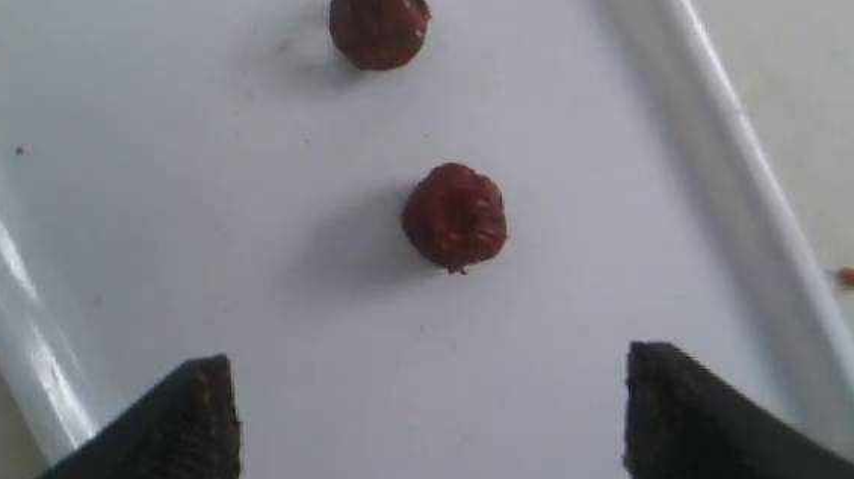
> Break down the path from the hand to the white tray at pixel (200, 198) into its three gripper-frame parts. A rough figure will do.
6 cm left, 1 cm up and 8 cm forward
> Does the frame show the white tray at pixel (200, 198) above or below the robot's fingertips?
above
